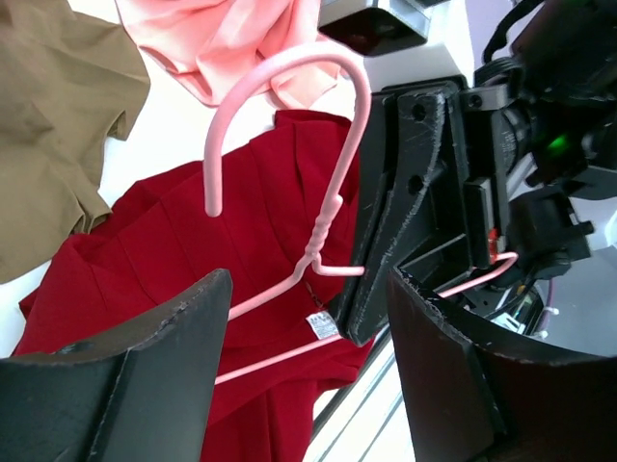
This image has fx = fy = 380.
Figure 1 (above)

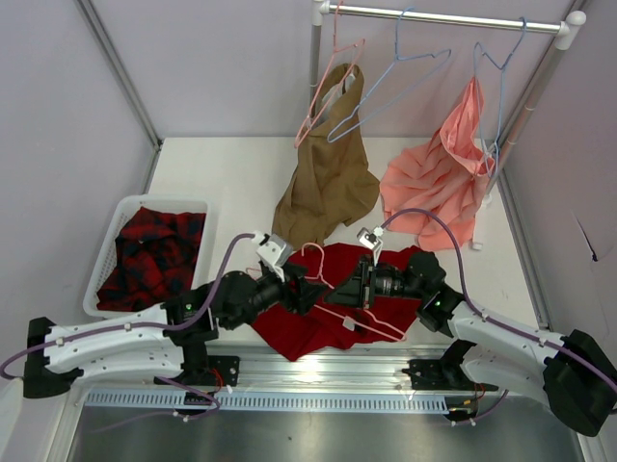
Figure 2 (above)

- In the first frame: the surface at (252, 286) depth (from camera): 37.6 cm
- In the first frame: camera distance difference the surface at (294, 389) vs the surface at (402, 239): 15.8 cm
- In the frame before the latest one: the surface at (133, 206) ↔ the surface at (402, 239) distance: 30.6 cm
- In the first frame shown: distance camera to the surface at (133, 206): 38.5 cm
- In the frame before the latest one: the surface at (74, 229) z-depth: 35.2 cm
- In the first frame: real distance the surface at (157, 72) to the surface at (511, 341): 53.6 cm
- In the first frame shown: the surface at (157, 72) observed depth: 49.2 cm
